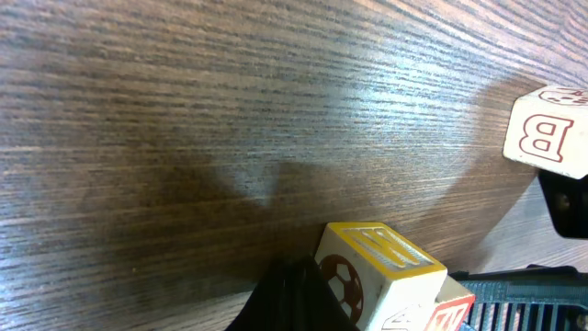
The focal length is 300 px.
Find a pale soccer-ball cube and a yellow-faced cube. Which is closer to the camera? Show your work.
Pale soccer-ball cube: pixel (546, 142), depth ~ 13.1 cm
Yellow-faced cube: pixel (384, 277), depth ~ 8.0 cm
Compare the depths: 8.0 < 13.1
Answer: yellow-faced cube
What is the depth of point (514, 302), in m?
0.135
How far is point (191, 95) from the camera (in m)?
0.065
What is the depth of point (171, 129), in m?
0.065
